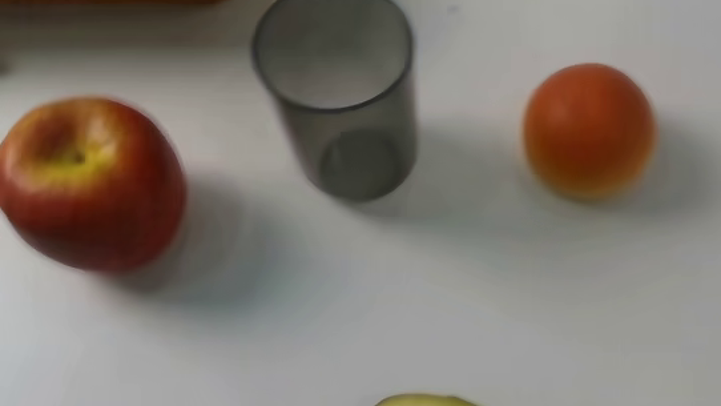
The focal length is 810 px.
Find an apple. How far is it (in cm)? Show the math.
Position in the image: (92, 183)
Edges: (93, 97), (93, 270)
Size in pixels = 270 − 97 = 173 px
Physical size ≈ 7.6 cm
Depth = focal length × physical size / size in pixels = 810 × 7.6 / 173 = 35.6 cm
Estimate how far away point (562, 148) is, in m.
0.383
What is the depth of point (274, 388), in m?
0.375
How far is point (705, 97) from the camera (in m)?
0.435
